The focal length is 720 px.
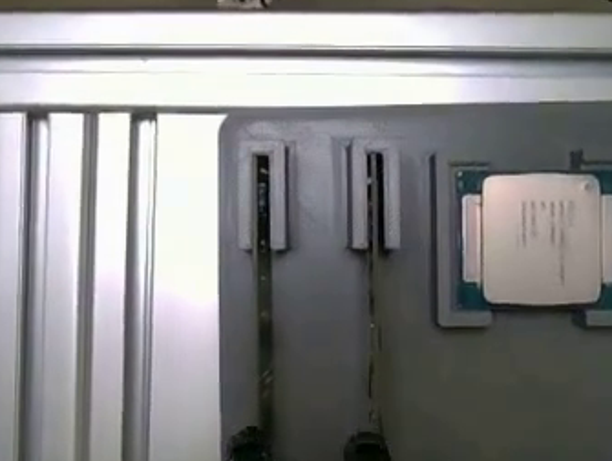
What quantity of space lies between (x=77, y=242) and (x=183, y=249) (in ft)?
0.13

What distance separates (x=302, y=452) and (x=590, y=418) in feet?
0.32

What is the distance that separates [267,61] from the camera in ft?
0.86

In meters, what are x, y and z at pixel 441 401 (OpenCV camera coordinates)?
(0.045, 0.058, 0.246)

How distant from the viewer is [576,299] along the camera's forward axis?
0.24 metres

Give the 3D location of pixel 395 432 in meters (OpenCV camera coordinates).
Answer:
(0.030, 0.068, 0.245)

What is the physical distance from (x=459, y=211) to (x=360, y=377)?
2.54 inches

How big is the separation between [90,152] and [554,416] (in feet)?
0.61

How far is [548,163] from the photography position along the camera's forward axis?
0.25 meters

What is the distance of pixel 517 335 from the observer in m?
0.25

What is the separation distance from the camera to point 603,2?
110.3cm

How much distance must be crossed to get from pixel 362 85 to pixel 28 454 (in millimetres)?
180

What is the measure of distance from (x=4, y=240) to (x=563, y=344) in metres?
0.20

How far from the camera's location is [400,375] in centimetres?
24.6

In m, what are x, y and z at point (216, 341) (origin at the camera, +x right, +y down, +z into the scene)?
(-0.032, 0.039, 0.253)

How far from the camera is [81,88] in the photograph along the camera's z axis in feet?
0.84

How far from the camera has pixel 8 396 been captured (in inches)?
9.97

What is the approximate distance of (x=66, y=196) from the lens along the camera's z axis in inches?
10.05
